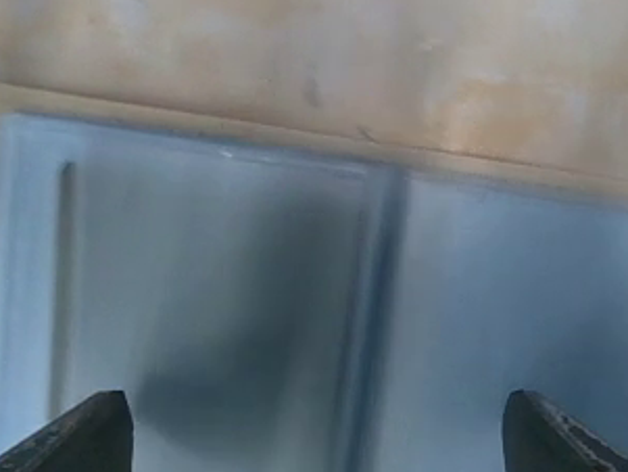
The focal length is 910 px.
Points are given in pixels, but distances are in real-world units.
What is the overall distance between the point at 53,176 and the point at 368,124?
0.059 m

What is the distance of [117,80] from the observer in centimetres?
16.4

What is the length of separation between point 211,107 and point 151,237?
25mm

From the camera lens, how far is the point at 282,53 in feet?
0.513

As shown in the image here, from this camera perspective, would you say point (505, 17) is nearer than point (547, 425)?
No

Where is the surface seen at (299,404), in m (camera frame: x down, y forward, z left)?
(0.030, 0.159, 0.003)

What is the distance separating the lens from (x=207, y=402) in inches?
6.41

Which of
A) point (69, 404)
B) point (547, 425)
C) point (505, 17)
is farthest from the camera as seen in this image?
point (69, 404)

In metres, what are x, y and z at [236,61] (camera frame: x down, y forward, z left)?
(-0.030, 0.158, 0.013)

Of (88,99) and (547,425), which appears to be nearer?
(547,425)

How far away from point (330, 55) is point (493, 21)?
0.027m

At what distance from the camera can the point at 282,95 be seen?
0.515 ft

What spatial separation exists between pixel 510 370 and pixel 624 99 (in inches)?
1.88

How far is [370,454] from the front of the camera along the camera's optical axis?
15.8cm

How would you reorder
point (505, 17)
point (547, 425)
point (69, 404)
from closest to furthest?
point (547, 425), point (505, 17), point (69, 404)

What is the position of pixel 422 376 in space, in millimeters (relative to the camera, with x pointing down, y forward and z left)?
(24, 154, -19)

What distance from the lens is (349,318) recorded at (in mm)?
156

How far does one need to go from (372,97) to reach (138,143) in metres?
0.042

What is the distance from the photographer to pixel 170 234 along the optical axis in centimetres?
16.2

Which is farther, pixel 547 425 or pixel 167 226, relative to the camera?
pixel 167 226

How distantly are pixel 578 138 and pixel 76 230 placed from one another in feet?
0.296

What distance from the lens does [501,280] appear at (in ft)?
0.491

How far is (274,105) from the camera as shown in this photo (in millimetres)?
158
